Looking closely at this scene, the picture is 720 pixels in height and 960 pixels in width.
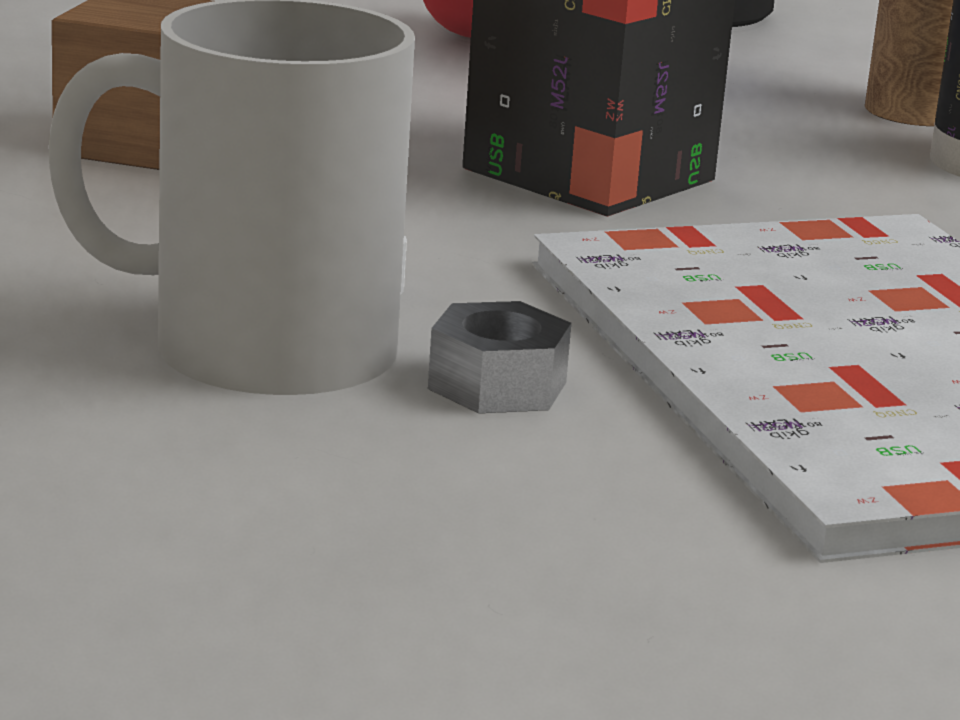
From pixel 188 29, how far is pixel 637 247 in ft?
0.607

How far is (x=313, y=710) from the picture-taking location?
50.4 cm

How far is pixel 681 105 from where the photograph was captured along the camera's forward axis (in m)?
0.849

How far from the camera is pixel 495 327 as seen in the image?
68.6cm

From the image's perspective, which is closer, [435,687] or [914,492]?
[435,687]

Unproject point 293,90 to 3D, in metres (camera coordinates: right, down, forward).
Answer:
(-0.053, -0.077, 0.628)

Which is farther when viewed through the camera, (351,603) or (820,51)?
(820,51)

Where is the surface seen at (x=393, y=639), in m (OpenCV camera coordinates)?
(-0.021, 0.068, 0.536)

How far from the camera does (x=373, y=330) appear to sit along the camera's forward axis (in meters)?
0.673

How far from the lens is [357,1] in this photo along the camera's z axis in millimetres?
1117

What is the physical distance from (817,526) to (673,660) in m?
0.076

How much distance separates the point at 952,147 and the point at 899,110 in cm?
6.9

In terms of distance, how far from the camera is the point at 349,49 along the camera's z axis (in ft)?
2.271

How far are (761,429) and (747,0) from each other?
1.706 ft

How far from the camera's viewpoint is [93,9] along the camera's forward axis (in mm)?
854

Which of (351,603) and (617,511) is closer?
(351,603)

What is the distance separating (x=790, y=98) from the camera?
3.294 feet
